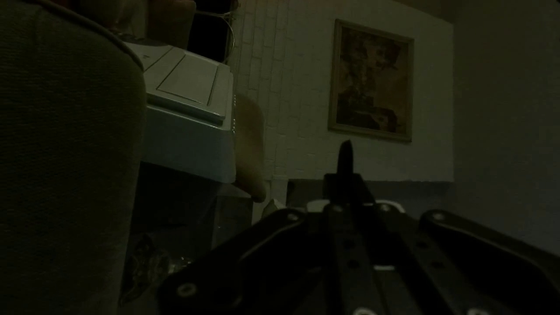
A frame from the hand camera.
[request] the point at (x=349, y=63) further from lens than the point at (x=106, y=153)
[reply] Yes.
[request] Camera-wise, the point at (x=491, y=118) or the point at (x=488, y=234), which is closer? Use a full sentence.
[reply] From the camera's viewpoint, the closer of the point at (x=491, y=118) and the point at (x=488, y=234) is the point at (x=488, y=234).
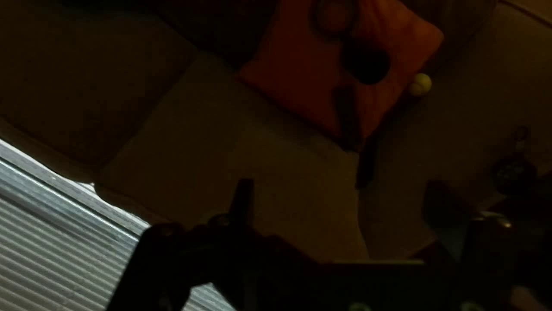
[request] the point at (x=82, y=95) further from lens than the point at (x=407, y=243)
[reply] No.
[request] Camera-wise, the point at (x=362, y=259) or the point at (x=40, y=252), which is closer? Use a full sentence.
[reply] From the camera's viewpoint, the closer of the point at (x=362, y=259) and the point at (x=40, y=252) is the point at (x=362, y=259).
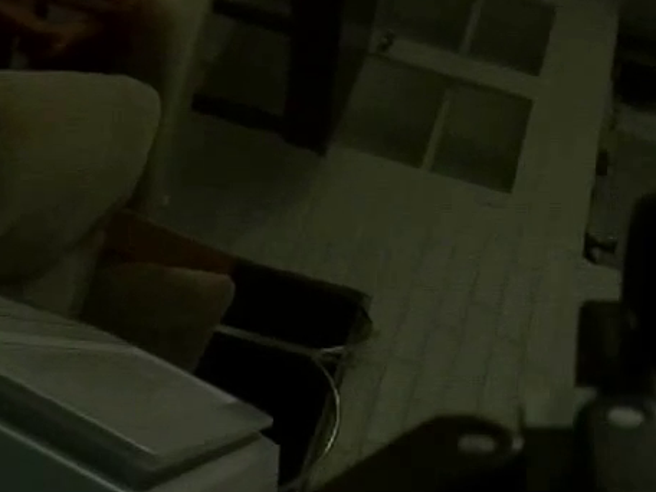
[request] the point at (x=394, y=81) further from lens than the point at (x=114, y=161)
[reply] Yes.
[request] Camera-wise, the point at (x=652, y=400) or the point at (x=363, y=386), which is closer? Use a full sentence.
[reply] From the camera's viewpoint, the closer of the point at (x=652, y=400) and the point at (x=363, y=386) is the point at (x=652, y=400).
